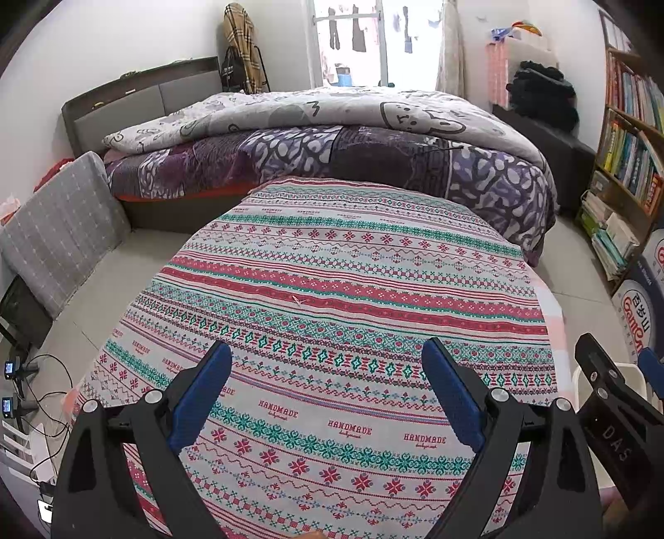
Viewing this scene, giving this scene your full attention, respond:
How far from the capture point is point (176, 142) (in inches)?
30.10

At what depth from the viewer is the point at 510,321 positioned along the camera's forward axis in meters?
0.255

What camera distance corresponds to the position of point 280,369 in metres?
0.251

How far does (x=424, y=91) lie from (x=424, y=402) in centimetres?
168.9

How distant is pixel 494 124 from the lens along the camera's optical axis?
0.494 metres

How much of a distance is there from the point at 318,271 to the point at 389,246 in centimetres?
11.0

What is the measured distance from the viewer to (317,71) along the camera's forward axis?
200.6 centimetres

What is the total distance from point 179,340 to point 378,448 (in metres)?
0.261

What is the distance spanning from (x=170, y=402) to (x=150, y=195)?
1041 millimetres

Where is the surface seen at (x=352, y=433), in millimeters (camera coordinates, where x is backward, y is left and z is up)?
(-199, -23, -143)

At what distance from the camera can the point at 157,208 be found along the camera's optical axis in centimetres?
89.8

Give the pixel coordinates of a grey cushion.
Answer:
[57, 232]

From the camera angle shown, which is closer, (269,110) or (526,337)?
(526,337)

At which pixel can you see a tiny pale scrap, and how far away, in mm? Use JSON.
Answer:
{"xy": [299, 300], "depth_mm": 314}

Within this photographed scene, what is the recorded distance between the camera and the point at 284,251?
1.253 ft

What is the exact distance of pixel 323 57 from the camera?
1.905 m

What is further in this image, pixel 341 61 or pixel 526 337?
pixel 341 61

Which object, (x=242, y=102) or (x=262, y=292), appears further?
(x=242, y=102)

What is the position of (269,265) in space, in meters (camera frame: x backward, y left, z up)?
(-0.362, 0.082, 0.013)
